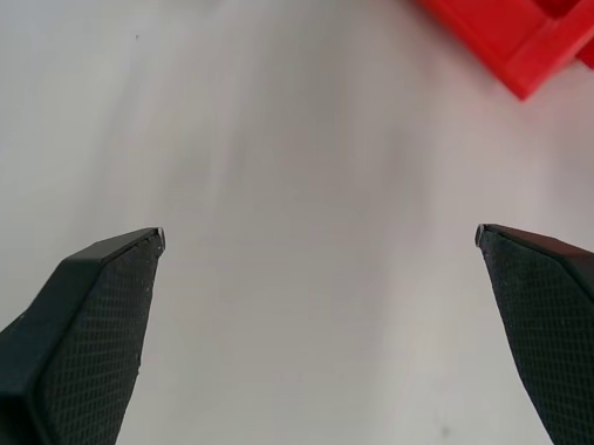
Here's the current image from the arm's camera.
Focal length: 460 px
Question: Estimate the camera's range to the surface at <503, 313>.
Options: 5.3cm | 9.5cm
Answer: 9.5cm

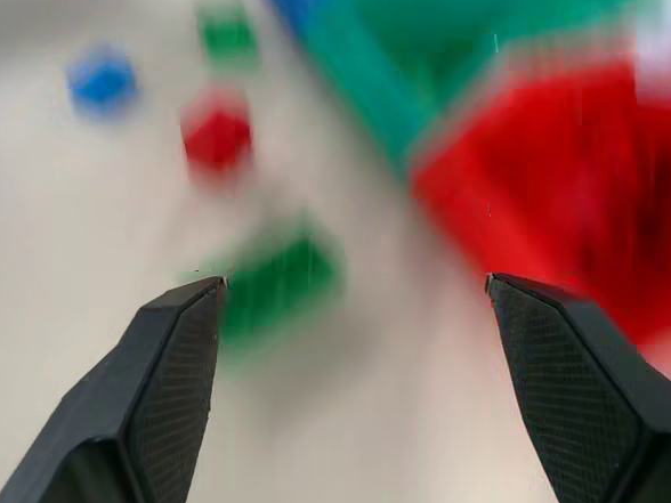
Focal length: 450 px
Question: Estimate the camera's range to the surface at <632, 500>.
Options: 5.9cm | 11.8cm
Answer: 5.9cm

